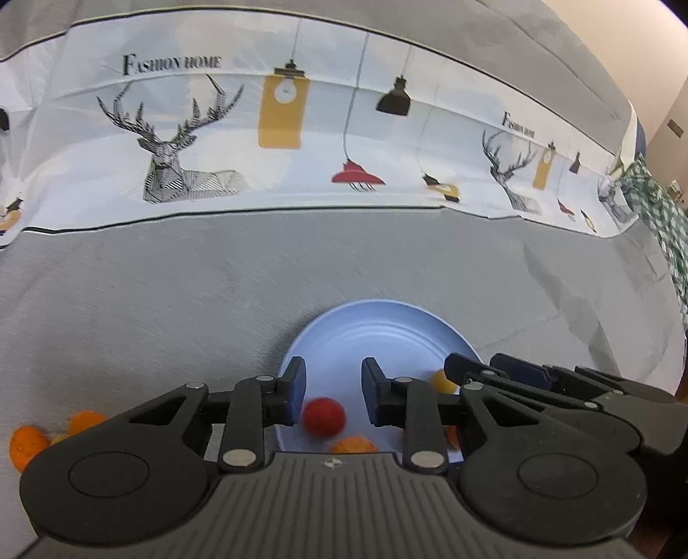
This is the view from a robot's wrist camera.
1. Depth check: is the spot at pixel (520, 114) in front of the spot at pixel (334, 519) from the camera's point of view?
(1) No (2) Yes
(1)
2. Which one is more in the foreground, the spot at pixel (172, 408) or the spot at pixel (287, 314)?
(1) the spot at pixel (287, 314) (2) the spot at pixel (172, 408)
(2)
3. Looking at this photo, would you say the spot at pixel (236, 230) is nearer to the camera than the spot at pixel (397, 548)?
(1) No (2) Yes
(1)
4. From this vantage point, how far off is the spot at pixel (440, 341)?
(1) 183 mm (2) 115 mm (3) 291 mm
(3)
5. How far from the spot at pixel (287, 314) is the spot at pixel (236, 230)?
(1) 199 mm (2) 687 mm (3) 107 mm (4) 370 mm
(3)
